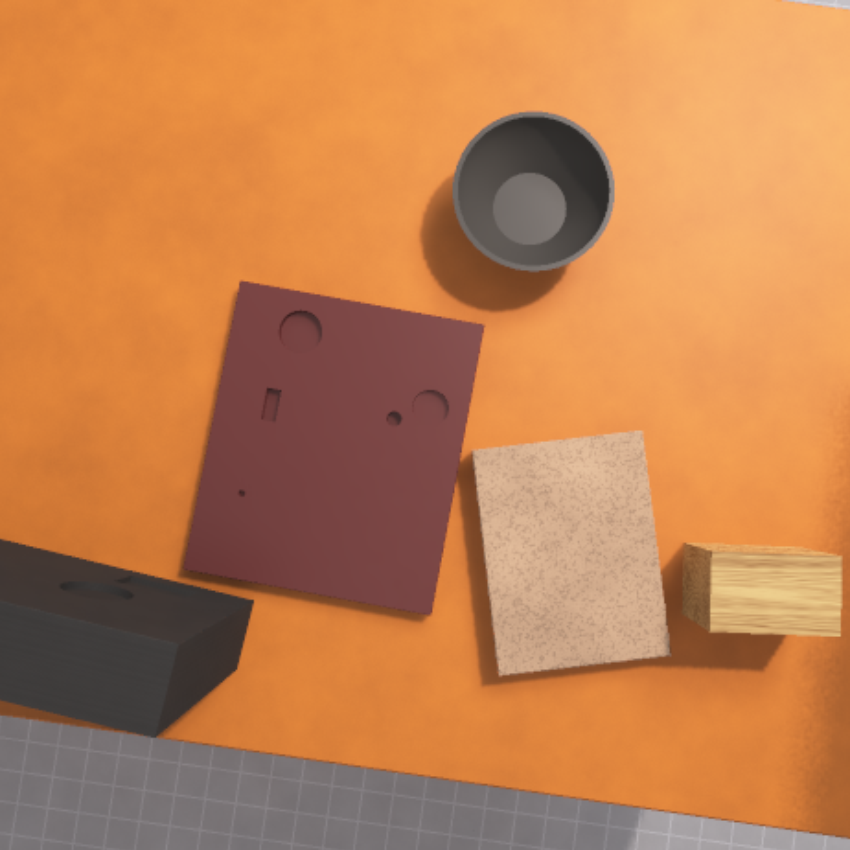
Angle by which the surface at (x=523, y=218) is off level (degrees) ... 0°
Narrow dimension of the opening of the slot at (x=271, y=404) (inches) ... 0.4 in
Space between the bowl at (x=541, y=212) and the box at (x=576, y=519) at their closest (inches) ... 4.4 in
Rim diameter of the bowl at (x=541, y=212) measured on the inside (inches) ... 3.9 in
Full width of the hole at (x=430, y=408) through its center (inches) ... 1.0 in
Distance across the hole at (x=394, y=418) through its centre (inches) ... 0.4 in
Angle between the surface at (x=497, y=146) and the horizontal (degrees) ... 56°
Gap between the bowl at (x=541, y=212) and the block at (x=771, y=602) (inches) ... 7.9 in
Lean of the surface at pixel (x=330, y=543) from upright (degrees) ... 90°
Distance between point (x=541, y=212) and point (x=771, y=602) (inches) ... 11.6 in
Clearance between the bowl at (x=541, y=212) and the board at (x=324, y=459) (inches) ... 1.7 in
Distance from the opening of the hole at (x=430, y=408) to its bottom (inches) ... 0.2 in
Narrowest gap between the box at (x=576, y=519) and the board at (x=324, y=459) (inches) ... 0.3 in
